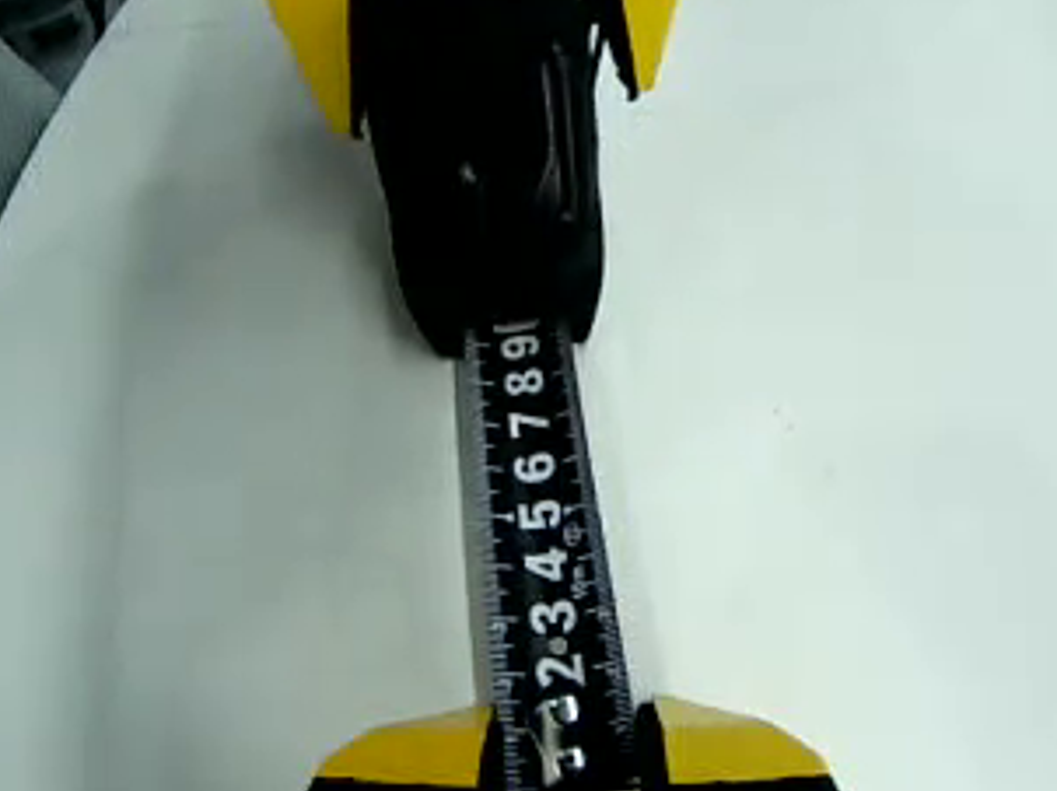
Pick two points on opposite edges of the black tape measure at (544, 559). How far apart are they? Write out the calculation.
Actual span: about 2.3 cm
Edges: (477, 570), (602, 550)
Span in pixels = sqrt((602 - 477)^2 + (570 - 550)^2) = 127 px
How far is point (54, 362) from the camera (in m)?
0.178
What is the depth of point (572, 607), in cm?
12.5
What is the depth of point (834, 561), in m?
0.138
